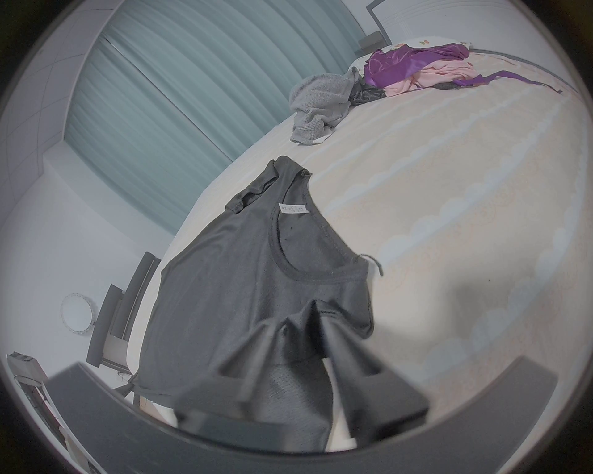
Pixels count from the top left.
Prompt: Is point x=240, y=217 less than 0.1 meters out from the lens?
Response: No.

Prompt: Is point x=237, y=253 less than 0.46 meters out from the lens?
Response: Yes.

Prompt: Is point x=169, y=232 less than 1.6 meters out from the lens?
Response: No.

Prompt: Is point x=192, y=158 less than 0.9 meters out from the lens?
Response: No.

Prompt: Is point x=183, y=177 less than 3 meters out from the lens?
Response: Yes.

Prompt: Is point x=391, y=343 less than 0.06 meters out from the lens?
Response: No.

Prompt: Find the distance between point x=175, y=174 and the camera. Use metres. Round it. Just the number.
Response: 1.5

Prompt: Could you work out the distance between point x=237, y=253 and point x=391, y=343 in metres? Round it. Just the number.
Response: 0.2

